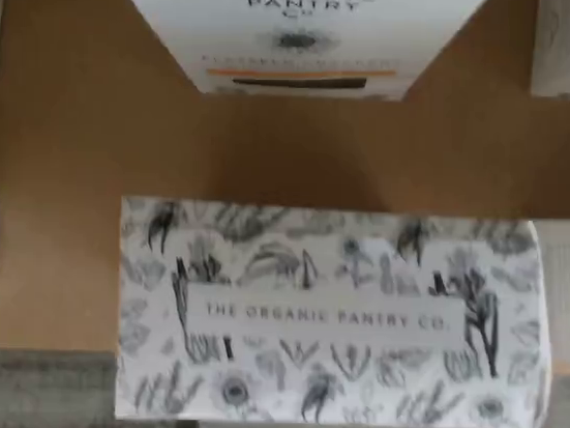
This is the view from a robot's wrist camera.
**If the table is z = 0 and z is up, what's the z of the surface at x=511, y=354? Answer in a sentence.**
Its height is 190 mm.

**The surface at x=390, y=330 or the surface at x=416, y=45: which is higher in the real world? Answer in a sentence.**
It's the surface at x=390, y=330.

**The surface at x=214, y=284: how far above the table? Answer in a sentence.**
It's 186 mm up.

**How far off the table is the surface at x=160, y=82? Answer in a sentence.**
Its height is 0 mm.

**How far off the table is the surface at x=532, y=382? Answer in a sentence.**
Its height is 188 mm.

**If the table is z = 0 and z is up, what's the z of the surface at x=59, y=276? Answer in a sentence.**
Its height is 0 mm.

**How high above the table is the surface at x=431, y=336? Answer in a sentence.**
It's 190 mm up.

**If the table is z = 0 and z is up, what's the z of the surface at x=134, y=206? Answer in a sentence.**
Its height is 182 mm.

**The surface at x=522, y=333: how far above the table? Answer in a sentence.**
It's 191 mm up.

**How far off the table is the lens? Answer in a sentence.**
It's 364 mm up.

